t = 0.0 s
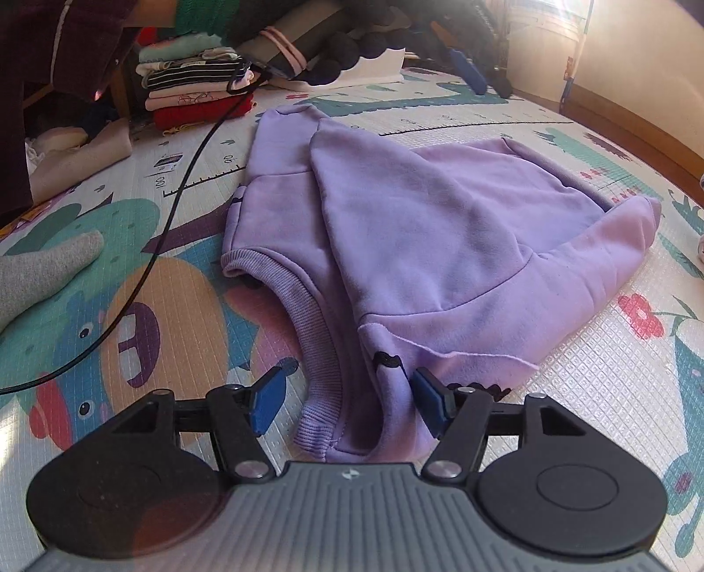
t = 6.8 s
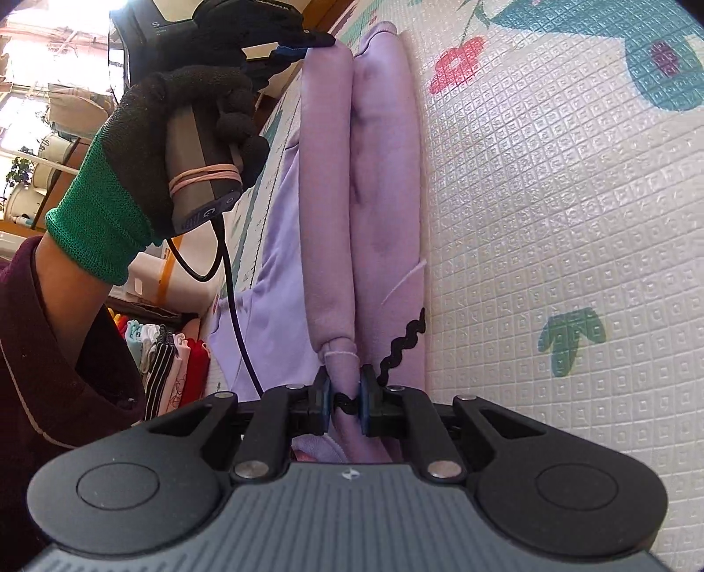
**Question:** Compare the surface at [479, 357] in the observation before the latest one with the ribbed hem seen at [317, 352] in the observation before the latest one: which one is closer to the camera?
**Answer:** The surface at [479, 357] in the observation before the latest one, it seems.

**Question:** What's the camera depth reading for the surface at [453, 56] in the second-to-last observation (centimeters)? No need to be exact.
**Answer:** The camera is 21 cm from the surface at [453, 56] in the second-to-last observation.

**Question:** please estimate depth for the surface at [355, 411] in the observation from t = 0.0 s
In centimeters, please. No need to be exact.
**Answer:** Roughly 16 cm from the viewpoint.

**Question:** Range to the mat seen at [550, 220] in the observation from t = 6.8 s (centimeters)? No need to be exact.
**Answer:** 11 cm from the camera.

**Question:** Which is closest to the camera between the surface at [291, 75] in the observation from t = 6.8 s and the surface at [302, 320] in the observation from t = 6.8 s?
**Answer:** The surface at [302, 320] in the observation from t = 6.8 s is closer to the camera.

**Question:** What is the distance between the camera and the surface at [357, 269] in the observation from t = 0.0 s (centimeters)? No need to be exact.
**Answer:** 21 cm or so.

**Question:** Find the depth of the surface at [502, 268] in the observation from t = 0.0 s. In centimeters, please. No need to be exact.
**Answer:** Looks like 20 cm.

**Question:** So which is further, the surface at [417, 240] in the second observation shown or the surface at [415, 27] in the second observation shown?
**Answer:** I think the surface at [415, 27] in the second observation shown.

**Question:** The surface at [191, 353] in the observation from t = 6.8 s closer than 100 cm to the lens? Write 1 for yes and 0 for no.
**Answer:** 1

